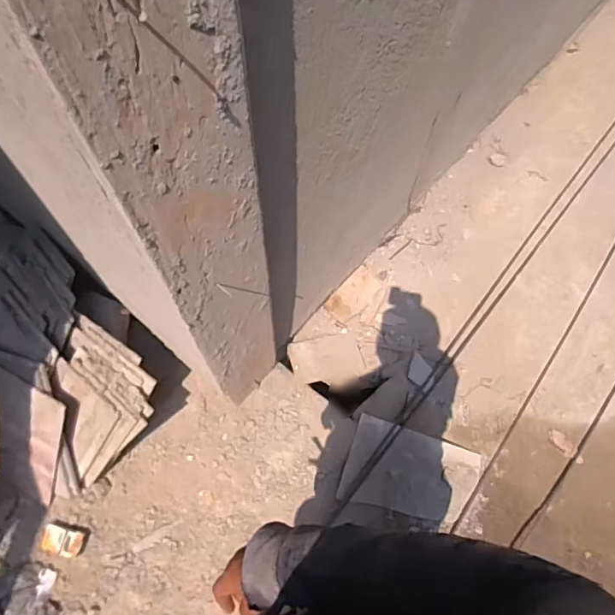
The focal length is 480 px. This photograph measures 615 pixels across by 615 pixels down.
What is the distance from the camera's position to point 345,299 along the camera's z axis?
1.452 metres

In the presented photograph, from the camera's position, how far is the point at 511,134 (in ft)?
5.626

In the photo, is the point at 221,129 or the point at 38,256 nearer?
the point at 221,129

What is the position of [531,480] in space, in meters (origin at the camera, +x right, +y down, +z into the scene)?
(0.590, 0.455, 1.249)

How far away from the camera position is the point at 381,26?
73.9 cm

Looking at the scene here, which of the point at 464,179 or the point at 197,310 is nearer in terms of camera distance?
the point at 197,310

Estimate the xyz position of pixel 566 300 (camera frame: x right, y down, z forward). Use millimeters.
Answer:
(771, -19, 1437)

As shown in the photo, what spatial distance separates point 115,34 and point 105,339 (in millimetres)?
792

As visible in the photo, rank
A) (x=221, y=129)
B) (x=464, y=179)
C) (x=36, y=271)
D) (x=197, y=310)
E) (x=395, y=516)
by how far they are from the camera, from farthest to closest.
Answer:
(x=464, y=179) → (x=395, y=516) → (x=36, y=271) → (x=197, y=310) → (x=221, y=129)

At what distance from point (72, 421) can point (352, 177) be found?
83.6 cm

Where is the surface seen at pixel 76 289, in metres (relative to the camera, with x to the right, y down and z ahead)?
(-0.532, -0.040, 1.117)

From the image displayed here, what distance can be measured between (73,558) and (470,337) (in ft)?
3.933

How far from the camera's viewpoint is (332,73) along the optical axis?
0.708m

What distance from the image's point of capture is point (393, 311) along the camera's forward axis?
145.6 centimetres

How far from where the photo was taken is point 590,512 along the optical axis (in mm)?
1205

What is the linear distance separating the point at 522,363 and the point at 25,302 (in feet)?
4.216

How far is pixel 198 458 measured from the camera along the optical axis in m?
1.241

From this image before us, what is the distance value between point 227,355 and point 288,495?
501 mm

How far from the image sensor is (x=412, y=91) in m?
0.975

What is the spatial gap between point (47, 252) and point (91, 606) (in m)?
0.842

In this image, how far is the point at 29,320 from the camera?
1041 millimetres

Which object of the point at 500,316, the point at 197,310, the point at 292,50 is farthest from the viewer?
the point at 500,316

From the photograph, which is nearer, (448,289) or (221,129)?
(221,129)
